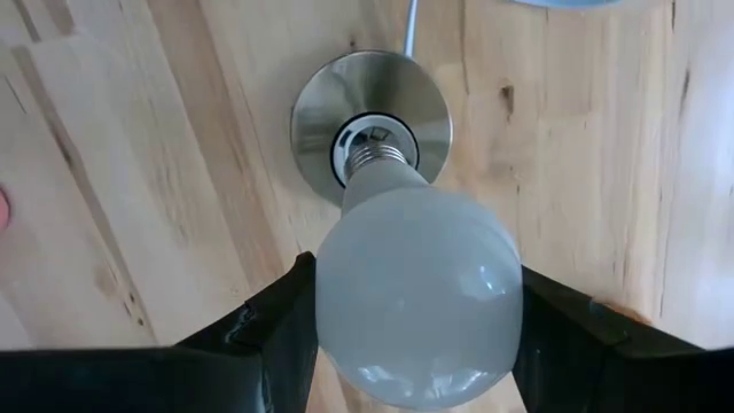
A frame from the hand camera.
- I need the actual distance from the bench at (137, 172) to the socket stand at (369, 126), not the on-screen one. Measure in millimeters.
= 157
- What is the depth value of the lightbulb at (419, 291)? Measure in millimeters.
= 81
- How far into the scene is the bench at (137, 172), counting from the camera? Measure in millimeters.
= 243
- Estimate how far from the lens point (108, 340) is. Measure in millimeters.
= 286
